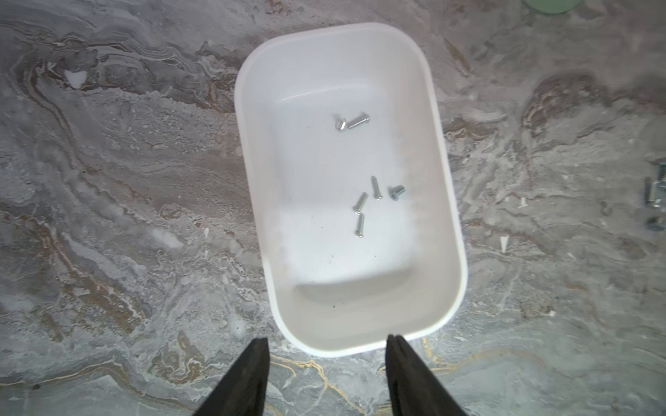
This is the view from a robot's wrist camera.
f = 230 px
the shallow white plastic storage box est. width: 15.9 cm
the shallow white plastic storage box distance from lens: 24.4 cm
